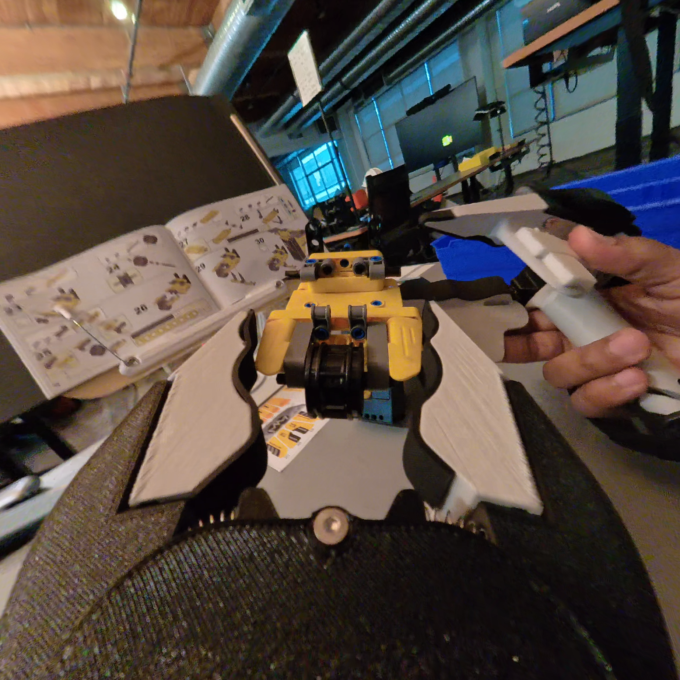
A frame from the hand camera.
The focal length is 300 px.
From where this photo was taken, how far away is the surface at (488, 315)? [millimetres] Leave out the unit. 191
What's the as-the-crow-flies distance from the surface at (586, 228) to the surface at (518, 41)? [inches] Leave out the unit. 294.7
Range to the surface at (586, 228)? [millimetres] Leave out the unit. 147
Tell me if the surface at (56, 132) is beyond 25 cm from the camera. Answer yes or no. Yes
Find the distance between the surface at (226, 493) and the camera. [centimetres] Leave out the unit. 6.5
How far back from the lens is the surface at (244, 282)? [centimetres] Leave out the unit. 38.2
